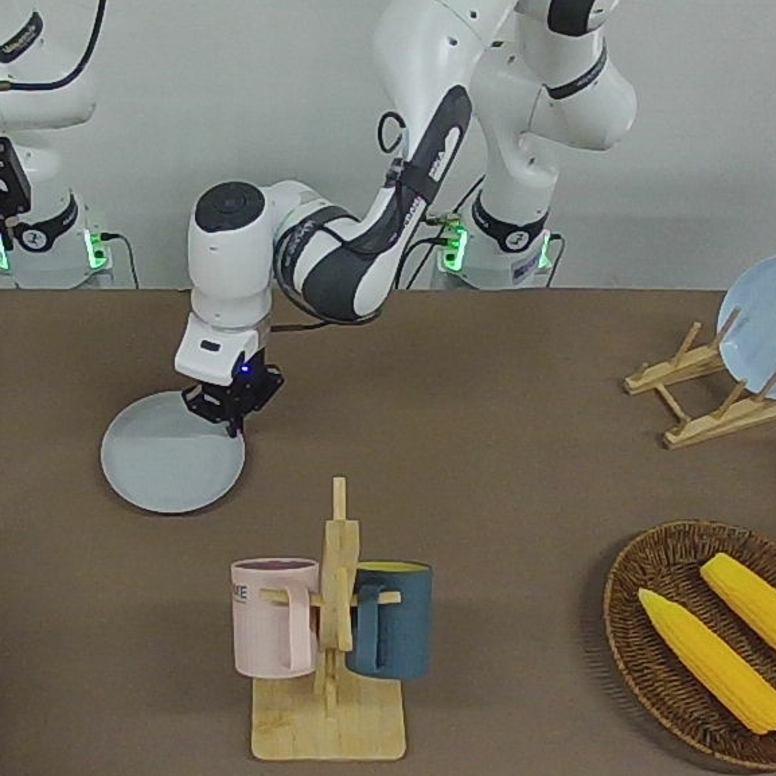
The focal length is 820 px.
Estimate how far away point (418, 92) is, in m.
0.799
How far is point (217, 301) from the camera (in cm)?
85.6
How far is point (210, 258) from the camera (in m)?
0.815
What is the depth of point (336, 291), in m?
0.823
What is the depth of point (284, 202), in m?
0.843
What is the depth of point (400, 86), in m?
0.809
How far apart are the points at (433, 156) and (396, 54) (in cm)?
10.7
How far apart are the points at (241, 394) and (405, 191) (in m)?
0.329
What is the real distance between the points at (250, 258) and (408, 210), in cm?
16.4
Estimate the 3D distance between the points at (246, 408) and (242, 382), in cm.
8.7
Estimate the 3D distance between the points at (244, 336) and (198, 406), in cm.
14.5
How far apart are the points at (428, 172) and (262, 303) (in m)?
0.214
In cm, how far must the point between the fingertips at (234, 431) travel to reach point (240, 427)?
2.3
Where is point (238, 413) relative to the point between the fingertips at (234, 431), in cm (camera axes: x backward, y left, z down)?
3.5, -0.7, -2.2
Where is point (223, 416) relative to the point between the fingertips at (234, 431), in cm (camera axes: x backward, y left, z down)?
4.4, 1.1, -1.8
